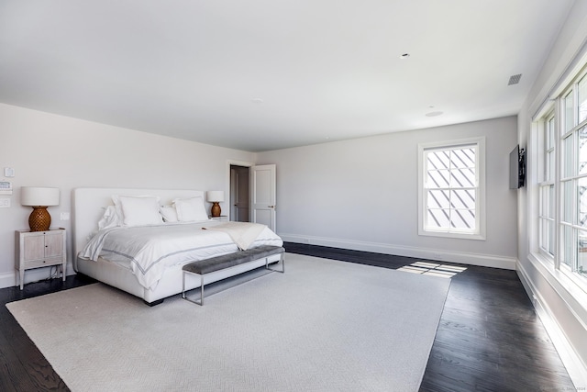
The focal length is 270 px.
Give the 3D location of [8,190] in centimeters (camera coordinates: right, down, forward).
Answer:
(-387, -7, 368)

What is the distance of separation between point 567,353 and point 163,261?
3560mm

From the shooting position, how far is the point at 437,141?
198 inches

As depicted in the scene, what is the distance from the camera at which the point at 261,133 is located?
536 cm

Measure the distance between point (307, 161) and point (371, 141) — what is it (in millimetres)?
1661

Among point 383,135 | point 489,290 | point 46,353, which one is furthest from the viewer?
point 383,135

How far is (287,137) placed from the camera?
18.9 ft

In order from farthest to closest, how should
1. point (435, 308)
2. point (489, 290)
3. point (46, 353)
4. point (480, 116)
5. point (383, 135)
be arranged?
point (383, 135) > point (480, 116) > point (489, 290) > point (435, 308) > point (46, 353)

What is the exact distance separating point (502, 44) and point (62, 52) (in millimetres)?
3765

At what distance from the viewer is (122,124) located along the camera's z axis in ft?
15.1

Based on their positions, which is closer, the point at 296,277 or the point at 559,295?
the point at 559,295

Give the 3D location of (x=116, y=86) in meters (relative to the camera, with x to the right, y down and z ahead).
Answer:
(-2.00, -1.24, 3.06)

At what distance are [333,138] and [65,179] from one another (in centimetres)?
483

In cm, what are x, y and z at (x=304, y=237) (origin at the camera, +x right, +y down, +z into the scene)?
(26, 104, 680)

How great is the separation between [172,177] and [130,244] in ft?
8.69

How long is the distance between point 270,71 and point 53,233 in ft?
12.1

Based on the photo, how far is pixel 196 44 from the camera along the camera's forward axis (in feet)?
7.42

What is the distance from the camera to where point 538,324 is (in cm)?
250

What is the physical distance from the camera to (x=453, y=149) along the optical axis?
4.96 meters

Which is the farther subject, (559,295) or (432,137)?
(432,137)

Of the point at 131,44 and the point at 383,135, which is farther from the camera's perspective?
the point at 383,135

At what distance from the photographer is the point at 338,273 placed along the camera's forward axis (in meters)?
4.19

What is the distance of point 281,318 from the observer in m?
2.65
